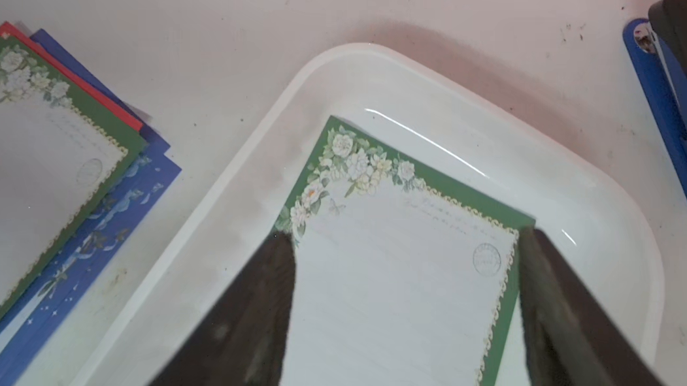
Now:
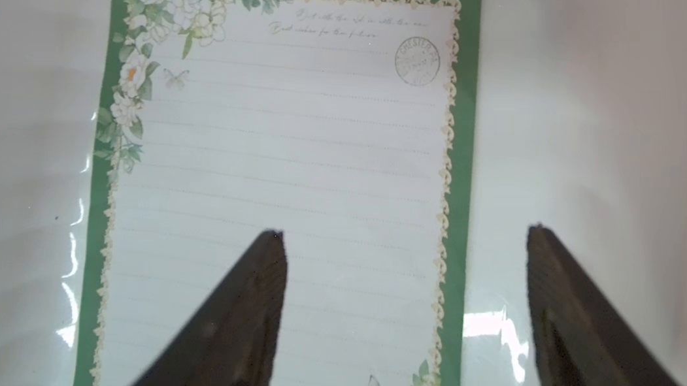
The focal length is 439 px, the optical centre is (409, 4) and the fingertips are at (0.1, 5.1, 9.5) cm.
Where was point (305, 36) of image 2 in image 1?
[423, 215]
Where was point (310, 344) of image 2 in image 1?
out of view
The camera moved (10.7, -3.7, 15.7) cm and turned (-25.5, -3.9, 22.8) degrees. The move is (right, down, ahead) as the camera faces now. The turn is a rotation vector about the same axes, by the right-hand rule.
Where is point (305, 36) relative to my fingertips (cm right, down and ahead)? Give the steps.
In image 1: (423, 215)
Lens distortion: small
Without the rotation = (423, 215) rotated by (25.5, 3.9, -22.8) degrees = (487, -14)
Shift in x = 487 − 305 = 182 px
Pixels from centre = 487 − 409 = 78 px
Depth = (focal length × move right − pixels from centre × move ahead) / shift = (439 × 10.7 − 78 × 15.7) / 182 = (4697.3 − 1224.6) / 182 = 3472.7 / 182 = 19.1 cm
Right of the camera = (x − centre x) × depth / focal length = (305 − 409) × 19.1 / 439 = -4.5 cm
Down from the camera = (y − centre y) × depth / focal length = (36 − 4) × 19.1 / 439 = 1.4 cm
Offset = (right, down, depth) − fingertips = (-4.5, 1.4, 19.1) − (0.1, 5.1, 9.5) = (-4.6, -3.7, 9.6) cm
Between the fingers? no
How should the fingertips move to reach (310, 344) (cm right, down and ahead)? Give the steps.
In image 1: out of view, so can't triangulate
Estimated depth ≈ 18.8 cm
Right of the camera ≈ -4.2 cm
Down from the camera ≈ 13.6 cm
Offset = (right, down, depth) − fingertips = (-4.2, 13.6, 18.8) − (0.1, 5.1, 9.5) = (-4.3, 8.5, 9.3) cm
Between the fingers? no
